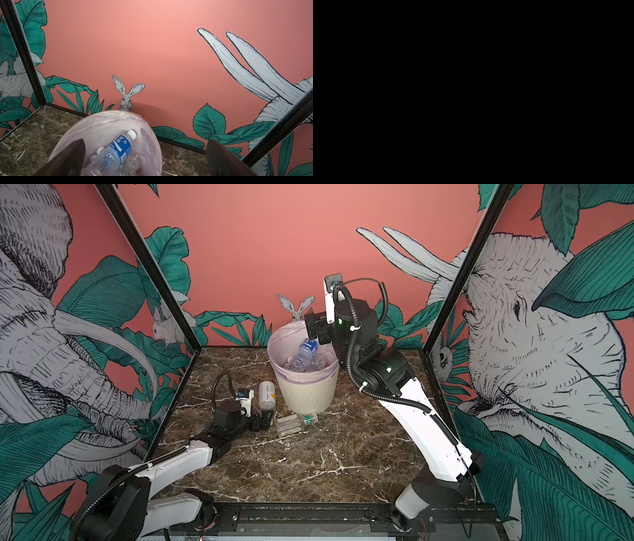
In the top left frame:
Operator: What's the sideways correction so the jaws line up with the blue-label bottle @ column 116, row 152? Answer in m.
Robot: Best guess: 0.079m to the left.
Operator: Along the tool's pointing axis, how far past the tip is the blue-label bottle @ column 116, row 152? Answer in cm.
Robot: That'd be 17.3cm.
